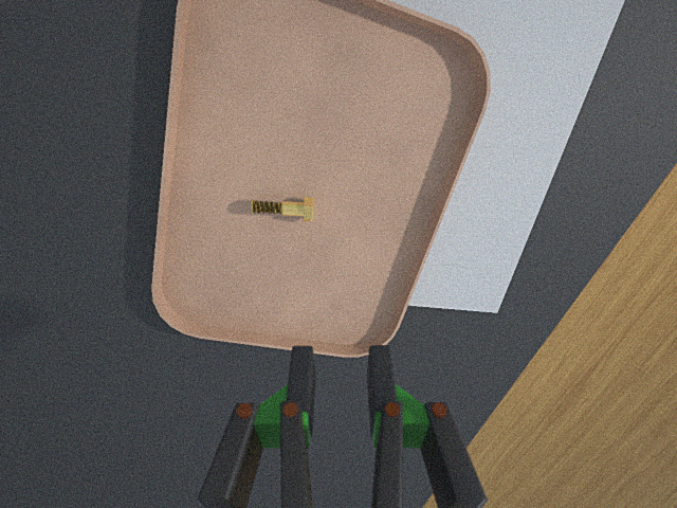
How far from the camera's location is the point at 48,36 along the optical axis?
19.6 centimetres

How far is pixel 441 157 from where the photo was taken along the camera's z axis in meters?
0.251

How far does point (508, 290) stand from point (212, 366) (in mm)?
271

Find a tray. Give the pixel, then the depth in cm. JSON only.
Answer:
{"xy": [319, 133], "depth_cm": 23.3}

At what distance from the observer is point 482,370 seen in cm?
34.9

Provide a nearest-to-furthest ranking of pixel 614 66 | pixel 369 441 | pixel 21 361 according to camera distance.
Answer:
pixel 614 66 < pixel 21 361 < pixel 369 441

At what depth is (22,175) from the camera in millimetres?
222

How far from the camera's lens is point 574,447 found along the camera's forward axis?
6.533 ft

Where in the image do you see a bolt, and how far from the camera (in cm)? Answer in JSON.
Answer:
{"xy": [286, 207], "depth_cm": 23.7}

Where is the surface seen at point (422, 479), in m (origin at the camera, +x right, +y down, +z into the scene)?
(0.098, 0.264, 0.406)

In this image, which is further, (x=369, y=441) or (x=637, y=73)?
(x=369, y=441)

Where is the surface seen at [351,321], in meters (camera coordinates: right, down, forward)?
(0.011, 0.058, 0.297)

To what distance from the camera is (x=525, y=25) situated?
22.7cm

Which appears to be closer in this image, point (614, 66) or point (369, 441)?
point (614, 66)

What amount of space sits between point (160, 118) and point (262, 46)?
79 mm

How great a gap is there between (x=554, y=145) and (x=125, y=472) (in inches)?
18.84

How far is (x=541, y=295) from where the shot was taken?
12.62 inches

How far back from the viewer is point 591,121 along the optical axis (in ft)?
0.854

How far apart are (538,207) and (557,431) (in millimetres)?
2185
